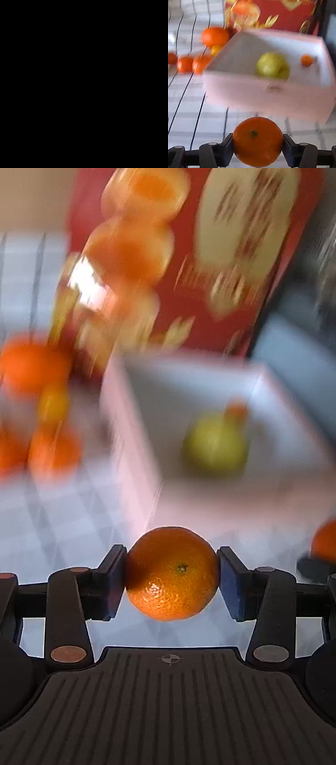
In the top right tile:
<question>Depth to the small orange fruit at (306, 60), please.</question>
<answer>33.8 centimetres.</answer>
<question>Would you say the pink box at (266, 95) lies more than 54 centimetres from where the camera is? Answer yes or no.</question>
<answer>No.</answer>
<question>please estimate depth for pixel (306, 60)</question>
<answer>33.8 centimetres.</answer>
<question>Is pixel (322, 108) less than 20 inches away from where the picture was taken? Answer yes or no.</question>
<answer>Yes.</answer>
